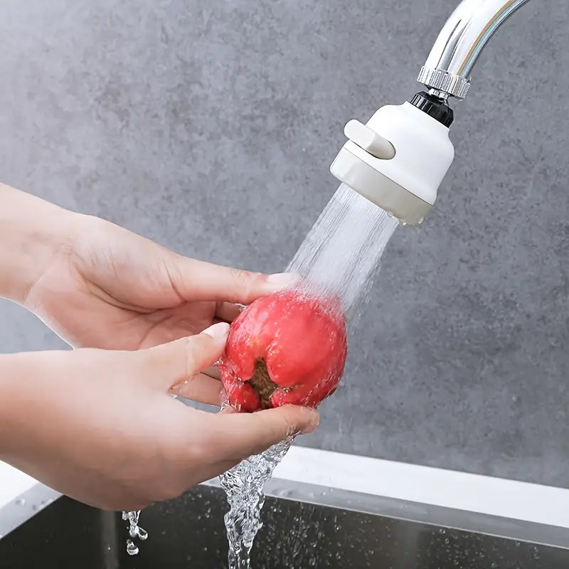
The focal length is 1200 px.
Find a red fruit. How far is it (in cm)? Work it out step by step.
Position in the image: (284, 352)
Edges: (227, 393), (341, 312)
Size in pixels = √((341 − 227)² + (393 − 312)²) = 140 px
Physical size ≈ 7.5 cm
Depth = focal length × physical size / size in pixels = 1200 × 7.5 / 140 = 64.3 cm
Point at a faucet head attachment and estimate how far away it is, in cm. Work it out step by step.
Position in the image: (400, 156)
Edges: (367, 198), (442, 99)
Size in pixels = √((442 − 367)² + (198 − 99)²) = 124 px
Physical size ≈ 5.9 cm
Depth = focal length × physical size / size in pixels = 1200 × 5.9 / 124 = 57.1 cm
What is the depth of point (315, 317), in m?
0.65
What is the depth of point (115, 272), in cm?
72.6
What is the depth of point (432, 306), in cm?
81.1
